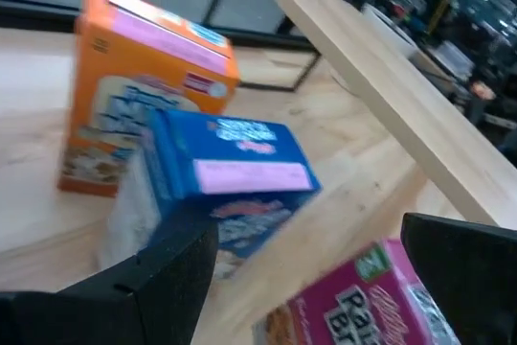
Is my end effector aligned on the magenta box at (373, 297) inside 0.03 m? No.
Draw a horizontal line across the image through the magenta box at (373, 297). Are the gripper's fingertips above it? Yes.
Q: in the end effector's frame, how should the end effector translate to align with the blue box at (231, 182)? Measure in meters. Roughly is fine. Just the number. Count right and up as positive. (-0.03, 0.01)
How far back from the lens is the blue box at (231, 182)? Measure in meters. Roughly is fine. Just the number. 0.12
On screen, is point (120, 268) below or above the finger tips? Below.
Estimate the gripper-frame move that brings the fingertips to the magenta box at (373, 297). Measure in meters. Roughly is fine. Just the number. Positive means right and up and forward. (0.04, -0.05, 0.02)
